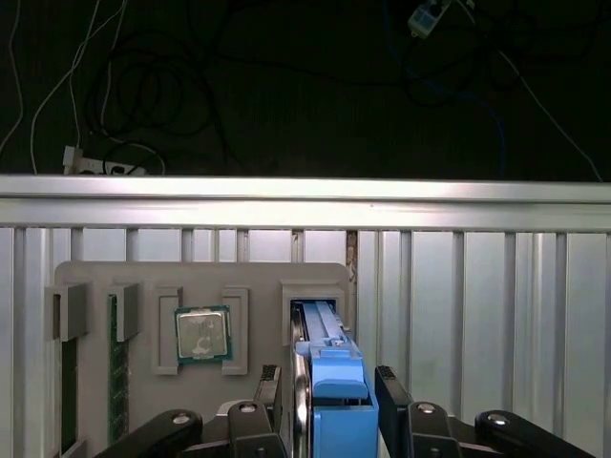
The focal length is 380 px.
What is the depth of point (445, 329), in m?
0.281
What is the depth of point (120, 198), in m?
0.273
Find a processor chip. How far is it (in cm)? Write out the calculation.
Pixel: (202, 334)
Endpoints: (201, 308), (205, 361)
Apparent span = √((205 − 201)² + (361 − 308)²) = 53 px
Real span ≈ 3.6 cm
Distance = focal length × real span / apparent span = 380 × 3.6 / 53 = 25.8 cm
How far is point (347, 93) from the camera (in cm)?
111.2
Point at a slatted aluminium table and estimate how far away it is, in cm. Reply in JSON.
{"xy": [478, 315], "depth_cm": 28.2}
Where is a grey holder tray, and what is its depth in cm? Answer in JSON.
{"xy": [259, 278], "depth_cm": 26.8}
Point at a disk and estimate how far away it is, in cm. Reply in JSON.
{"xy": [328, 377], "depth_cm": 11.9}
